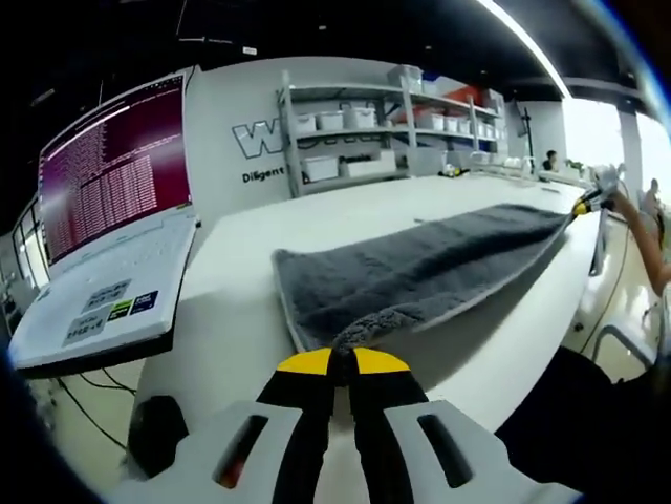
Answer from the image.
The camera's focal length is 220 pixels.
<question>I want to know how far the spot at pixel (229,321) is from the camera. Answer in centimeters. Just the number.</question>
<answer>25.8</answer>
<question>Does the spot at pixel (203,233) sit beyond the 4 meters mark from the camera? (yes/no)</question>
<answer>No.</answer>
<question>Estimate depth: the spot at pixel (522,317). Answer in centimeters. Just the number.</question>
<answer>18.1</answer>
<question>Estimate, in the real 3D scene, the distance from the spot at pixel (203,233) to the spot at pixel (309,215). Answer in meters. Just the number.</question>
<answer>2.281</answer>
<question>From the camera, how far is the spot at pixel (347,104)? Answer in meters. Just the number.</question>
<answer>2.650</answer>
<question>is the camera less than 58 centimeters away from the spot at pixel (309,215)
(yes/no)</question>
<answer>No.</answer>
